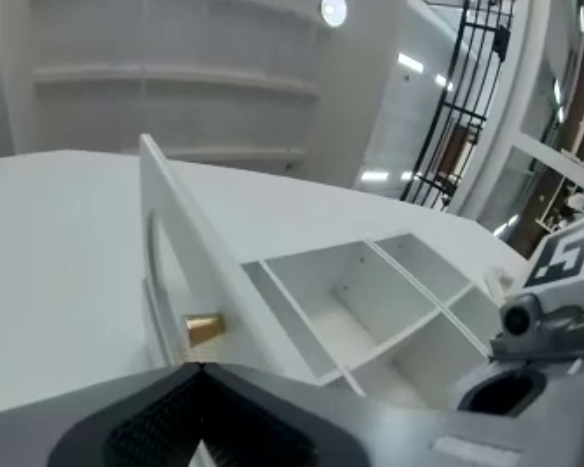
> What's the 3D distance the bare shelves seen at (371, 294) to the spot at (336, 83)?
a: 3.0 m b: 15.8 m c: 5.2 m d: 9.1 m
c
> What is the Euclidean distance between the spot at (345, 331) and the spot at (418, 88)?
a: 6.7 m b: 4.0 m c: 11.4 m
a
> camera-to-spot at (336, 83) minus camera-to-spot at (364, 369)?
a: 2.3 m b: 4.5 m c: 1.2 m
b
